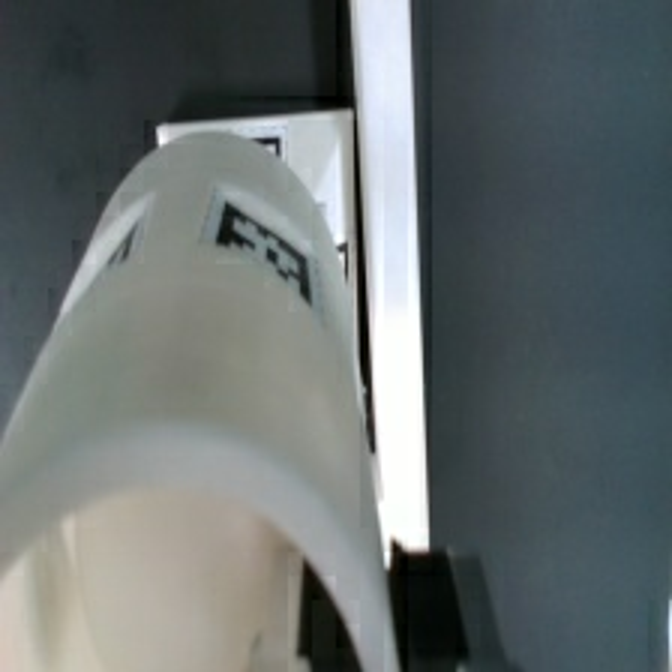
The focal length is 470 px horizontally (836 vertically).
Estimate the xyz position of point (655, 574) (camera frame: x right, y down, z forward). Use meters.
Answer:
(0.181, 0.079, 0.272)

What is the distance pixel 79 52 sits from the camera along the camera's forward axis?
0.206 meters

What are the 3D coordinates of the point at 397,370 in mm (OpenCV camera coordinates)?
(25, 10, 207)

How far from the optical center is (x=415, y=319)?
0.668ft

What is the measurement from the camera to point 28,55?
0.671ft

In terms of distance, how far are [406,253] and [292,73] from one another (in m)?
0.070

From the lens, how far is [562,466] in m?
0.256

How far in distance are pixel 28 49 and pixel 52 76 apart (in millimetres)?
11

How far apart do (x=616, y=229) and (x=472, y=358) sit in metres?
0.079

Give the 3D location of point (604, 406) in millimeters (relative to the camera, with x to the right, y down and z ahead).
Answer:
(140, 23, 252)

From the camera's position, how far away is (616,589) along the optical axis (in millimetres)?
272

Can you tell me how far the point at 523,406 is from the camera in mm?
249

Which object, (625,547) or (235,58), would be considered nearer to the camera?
(235,58)

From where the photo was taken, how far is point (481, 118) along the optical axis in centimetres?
22.3

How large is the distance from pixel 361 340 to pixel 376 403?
20 mm

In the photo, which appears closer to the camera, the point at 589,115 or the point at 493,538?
the point at 589,115

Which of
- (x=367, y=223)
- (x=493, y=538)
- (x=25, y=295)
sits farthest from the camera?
(x=493, y=538)

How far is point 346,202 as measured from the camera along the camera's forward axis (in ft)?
0.692

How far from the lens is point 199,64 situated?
210 mm

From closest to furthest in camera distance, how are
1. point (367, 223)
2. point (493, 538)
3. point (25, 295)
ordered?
point (367, 223) → point (25, 295) → point (493, 538)

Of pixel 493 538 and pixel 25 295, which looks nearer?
pixel 25 295

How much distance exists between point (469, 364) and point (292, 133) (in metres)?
0.111
